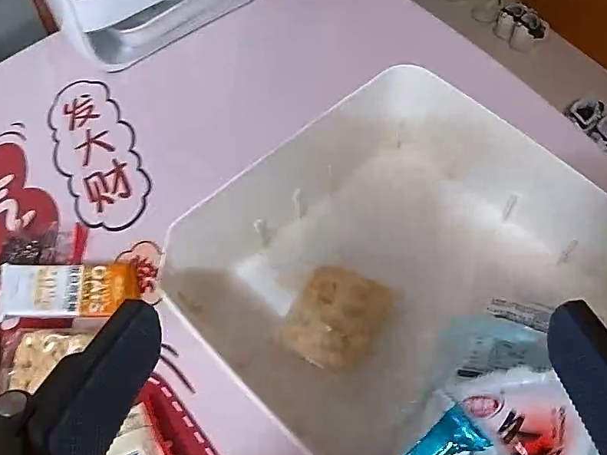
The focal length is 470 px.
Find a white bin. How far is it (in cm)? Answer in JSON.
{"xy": [455, 202], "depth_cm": 37.2}
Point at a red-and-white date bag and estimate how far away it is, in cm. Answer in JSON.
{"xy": [529, 450], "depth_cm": 20.9}
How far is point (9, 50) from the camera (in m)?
0.530
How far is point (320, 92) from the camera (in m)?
0.449
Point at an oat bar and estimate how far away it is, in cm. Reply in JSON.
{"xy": [73, 293], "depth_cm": 29.2}
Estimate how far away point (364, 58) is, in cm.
48.2
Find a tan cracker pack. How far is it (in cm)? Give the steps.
Position in the image: (334, 328)
Endpoints: (297, 295), (376, 341)
Size in pixels = √((376 - 297)² + (341 - 295)²) = 91 px
Physical size ≈ 5.9 cm
Distance = focal length · physical size / size in pixels = 470 · 5.9 / 91 = 30.5 cm
